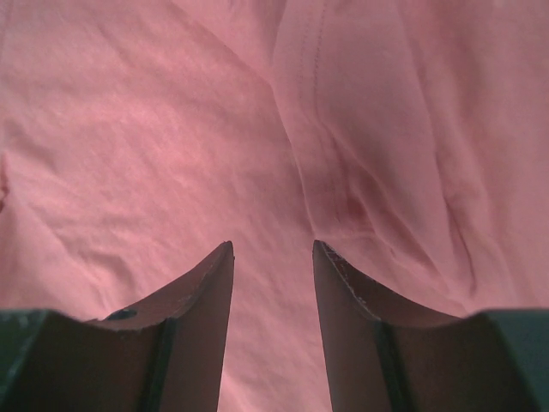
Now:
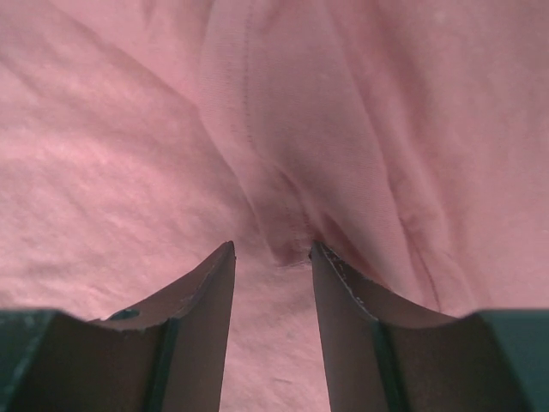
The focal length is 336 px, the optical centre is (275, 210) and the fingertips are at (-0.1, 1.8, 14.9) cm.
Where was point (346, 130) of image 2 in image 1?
[399, 106]
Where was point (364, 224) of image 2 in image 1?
[408, 193]
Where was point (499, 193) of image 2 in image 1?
[545, 177]
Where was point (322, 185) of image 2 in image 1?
[372, 156]
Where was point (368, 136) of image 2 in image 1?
[419, 113]
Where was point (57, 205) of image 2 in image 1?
[133, 164]
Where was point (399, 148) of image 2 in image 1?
[448, 128]
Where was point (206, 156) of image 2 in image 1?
[267, 126]
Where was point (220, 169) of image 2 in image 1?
[279, 139]
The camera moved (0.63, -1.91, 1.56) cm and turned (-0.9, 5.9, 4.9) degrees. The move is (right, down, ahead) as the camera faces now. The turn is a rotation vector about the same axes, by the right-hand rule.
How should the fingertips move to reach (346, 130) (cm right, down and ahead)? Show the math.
Same point in image 1: (399, 106)
Lens distortion: small
Corrected for the turn = (399, 106) rotated by (0.9, -5.9, -4.9) degrees = (352, 95)
Disparity in y = 95 - 130 = -35 px
Pixels from centre = 95 - 210 = -115 px
Depth = (focal length · move down - pixels from centre · move ahead) / disparity = (336 · (-1.91) - (-115) · 1.56) / (-35) = (-641.76 - (-179.4)) / (-35) = -462.36 / (-35) = 13.2 cm
Right of the camera = (x - centre x) · depth / focal length = (346 - 275) · 13.2 / 336 = 2.8 cm
Down from the camera = (y - centre y) · depth / focal length = (130 - 210) · 13.2 / 336 = -3.1 cm
From the fingertips = (right, down, depth) - fingertips = (2.8, -3.1, 13.2) - (-0.1, 1.8, 14.9) = (2.9, -4.9, -1.7) cm
Would closing now pinch that exact spot? no
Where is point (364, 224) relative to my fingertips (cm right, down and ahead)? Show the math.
Same point in image 1: (408, 193)
Lens distortion: small
Corrected for the turn = (408, 193) rotated by (0.9, -5.9, -4.9) degrees = (368, 179)
Disparity in y = 179 - 224 = -45 px
Pixels from centre = 179 - 210 = -31 px
Depth = (focal length · move down - pixels from centre · move ahead) / disparity = (336 · (-1.91) - (-31) · 1.56) / (-45) = (-641.76 - (-48.36)) / (-45) = -593.4 / (-45) = 13.2 cm
Right of the camera = (x - centre x) · depth / focal length = (364 - 275) · 13.2 / 336 = 3.5 cm
Down from the camera = (y - centre y) · depth / focal length = (224 - 210) · 13.2 / 336 = 0.5 cm
From the fingertips = (right, down, depth) - fingertips = (3.5, 0.5, 13.2) - (-0.1, 1.8, 14.9) = (3.6, -1.3, -1.7) cm
Would closing now pinch that exact spot? no
